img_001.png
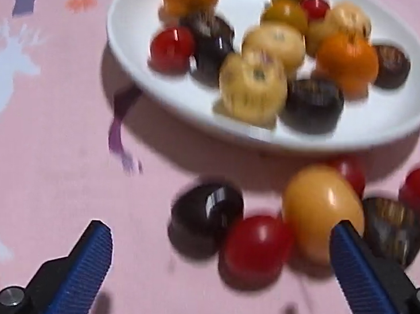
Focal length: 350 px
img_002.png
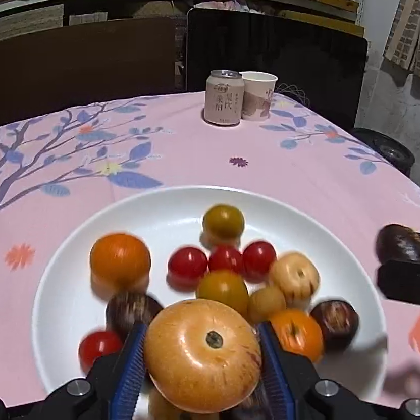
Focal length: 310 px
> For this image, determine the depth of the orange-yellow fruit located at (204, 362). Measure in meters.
0.096
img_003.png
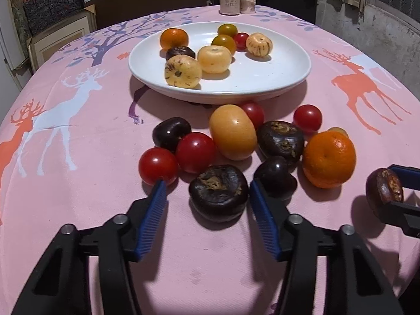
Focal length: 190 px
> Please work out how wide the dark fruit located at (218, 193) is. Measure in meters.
0.037
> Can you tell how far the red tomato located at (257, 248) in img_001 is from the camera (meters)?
0.141
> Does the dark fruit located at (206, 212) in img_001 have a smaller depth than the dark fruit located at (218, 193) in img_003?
No.
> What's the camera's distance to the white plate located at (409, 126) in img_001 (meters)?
0.186
